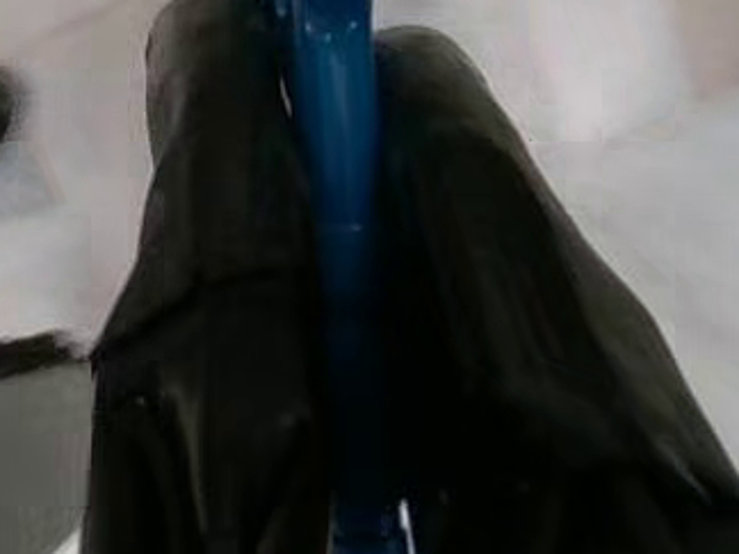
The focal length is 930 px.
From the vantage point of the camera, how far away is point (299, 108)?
0.243 ft

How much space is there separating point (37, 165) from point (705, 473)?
2.286 feet

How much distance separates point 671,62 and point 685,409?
0.697 m

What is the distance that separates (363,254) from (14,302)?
682 millimetres

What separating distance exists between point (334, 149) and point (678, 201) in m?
0.662

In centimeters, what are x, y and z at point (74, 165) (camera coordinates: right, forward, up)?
(-23.2, 70.1, 8.6)

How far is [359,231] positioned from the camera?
0.072 metres

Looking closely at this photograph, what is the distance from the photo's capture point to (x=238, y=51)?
0.265 ft

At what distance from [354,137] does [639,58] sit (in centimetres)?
69.5

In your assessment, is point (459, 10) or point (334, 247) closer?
point (334, 247)

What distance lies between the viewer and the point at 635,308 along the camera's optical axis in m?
0.070

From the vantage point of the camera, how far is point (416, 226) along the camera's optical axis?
0.069m

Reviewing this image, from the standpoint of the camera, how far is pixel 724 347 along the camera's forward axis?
680mm

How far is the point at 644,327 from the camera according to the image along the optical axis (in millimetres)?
71

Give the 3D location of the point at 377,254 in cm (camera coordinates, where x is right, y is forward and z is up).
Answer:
(0.0, 7.3, 0.2)

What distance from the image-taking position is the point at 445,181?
6.8 centimetres

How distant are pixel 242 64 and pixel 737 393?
0.656 m

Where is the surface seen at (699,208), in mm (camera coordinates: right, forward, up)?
(231, 695, 51)

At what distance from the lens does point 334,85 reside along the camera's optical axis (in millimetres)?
72
